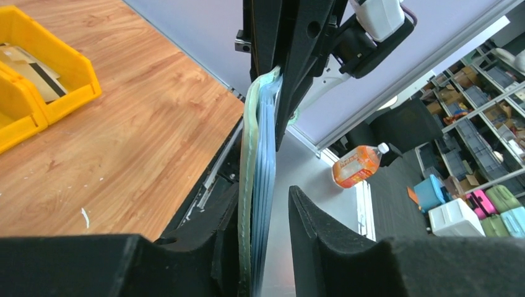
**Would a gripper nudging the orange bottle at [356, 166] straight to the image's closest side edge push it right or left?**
right

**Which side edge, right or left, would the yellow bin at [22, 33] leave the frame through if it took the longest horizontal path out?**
right

